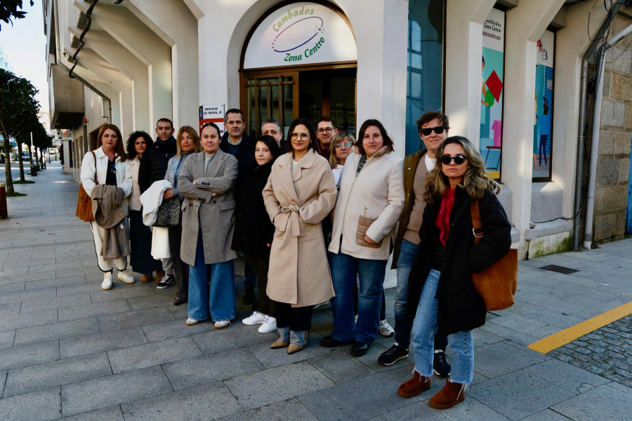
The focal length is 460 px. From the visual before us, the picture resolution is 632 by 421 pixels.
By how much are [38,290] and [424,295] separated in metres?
4.96

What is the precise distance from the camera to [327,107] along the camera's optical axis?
7.50 metres

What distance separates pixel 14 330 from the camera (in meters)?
4.38

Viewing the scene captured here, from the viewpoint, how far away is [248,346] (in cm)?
409

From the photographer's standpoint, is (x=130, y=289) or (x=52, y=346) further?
(x=130, y=289)

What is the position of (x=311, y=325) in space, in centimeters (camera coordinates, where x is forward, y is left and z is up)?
(443, 4, -112)

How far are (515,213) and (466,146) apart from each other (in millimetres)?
5025

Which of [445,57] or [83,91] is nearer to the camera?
[445,57]

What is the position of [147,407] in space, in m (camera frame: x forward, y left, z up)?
(3.04, 1.12, -1.31)

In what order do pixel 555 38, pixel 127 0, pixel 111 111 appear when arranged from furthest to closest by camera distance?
pixel 111 111 → pixel 555 38 → pixel 127 0

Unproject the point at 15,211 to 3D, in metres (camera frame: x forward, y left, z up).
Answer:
(14.00, 9.22, -0.03)

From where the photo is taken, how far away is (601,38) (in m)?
7.91

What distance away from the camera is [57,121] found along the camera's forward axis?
95.6ft

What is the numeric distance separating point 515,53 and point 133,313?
671 centimetres

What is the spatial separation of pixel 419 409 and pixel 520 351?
1.47 meters

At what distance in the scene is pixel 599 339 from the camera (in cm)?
432

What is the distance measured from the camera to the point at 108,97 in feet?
43.3

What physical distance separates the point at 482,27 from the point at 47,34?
21.2 metres

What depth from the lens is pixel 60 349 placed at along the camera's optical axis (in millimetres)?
3982

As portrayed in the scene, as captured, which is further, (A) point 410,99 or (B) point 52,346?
(A) point 410,99

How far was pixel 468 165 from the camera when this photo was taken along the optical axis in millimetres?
2936

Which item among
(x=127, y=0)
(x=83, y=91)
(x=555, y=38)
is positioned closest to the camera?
(x=127, y=0)

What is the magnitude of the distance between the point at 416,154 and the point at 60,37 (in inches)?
474
